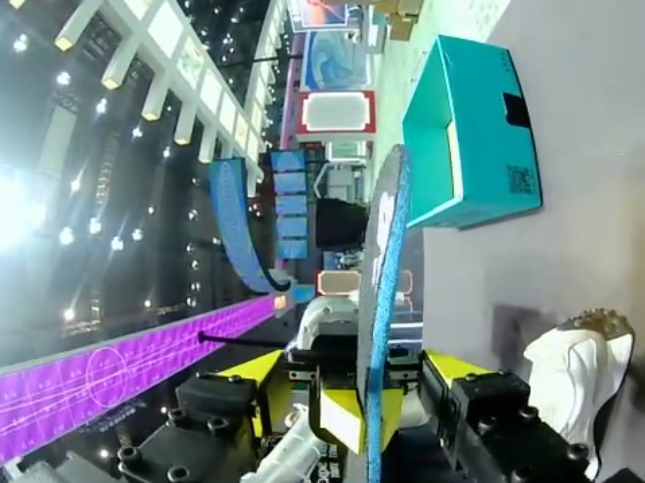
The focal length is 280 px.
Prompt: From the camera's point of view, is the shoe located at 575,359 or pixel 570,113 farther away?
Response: The farther one is pixel 570,113.

